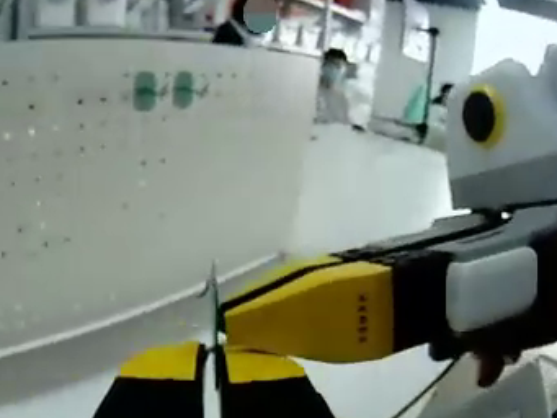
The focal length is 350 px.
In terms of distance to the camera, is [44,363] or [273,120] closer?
[44,363]

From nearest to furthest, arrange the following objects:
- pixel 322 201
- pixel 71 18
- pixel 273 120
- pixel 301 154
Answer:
pixel 273 120
pixel 301 154
pixel 322 201
pixel 71 18

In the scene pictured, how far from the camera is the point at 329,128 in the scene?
196.3 centimetres

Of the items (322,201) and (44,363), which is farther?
(322,201)

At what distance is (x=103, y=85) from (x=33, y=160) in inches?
4.16

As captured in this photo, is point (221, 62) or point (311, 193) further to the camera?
point (311, 193)

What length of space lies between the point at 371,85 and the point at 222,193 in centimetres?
497.6

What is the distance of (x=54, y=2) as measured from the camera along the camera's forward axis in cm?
146.5

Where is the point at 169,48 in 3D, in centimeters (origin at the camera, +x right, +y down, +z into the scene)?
(-11.6, -17.8, 34.1)

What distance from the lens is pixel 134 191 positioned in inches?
15.06

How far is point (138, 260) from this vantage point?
425 mm

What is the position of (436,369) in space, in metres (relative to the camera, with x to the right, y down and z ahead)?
(0.249, 0.240, 0.446)

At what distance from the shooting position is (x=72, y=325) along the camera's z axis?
38.4cm

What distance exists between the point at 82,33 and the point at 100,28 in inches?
4.82

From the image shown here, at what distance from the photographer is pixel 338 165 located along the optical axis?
1.307 meters

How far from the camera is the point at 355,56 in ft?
14.461

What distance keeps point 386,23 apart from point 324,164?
4.686 metres

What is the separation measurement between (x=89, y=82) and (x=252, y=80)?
9.08 inches

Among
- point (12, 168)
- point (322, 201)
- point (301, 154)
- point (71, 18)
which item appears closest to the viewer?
point (12, 168)

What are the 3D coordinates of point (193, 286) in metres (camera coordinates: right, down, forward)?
(-0.131, 0.125, 0.532)

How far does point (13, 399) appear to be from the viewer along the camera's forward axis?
0.882 feet

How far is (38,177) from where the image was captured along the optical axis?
0.934ft

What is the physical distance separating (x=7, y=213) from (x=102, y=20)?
2042mm
